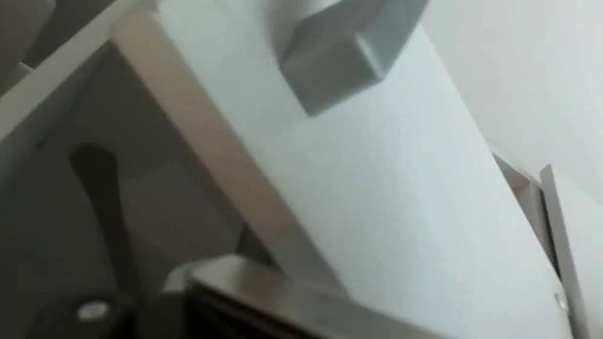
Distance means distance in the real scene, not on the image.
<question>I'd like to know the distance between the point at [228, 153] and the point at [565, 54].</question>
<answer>0.383 m</answer>
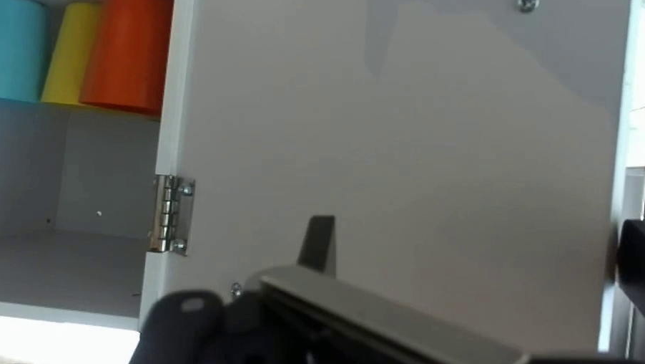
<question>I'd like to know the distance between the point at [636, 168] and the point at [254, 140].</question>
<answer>2.583 m</answer>
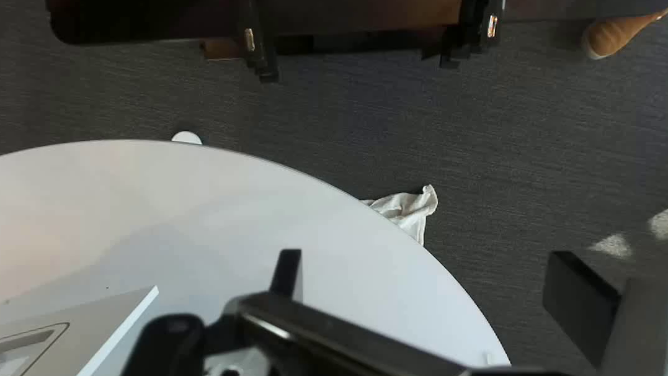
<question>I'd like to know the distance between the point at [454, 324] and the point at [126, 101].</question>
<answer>1.035 m</answer>
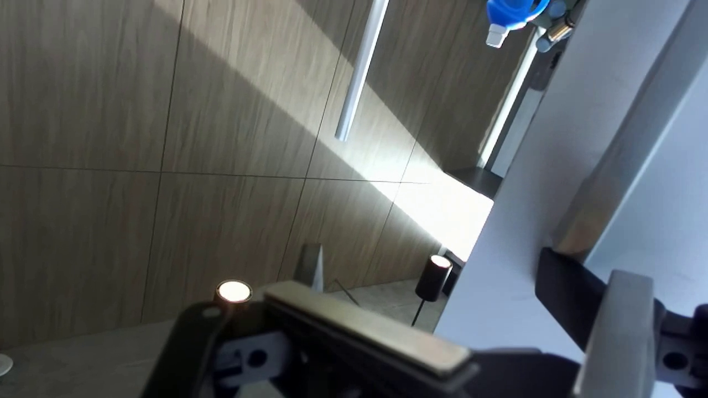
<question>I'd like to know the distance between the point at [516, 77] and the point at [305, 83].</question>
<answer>1.665 m</answer>
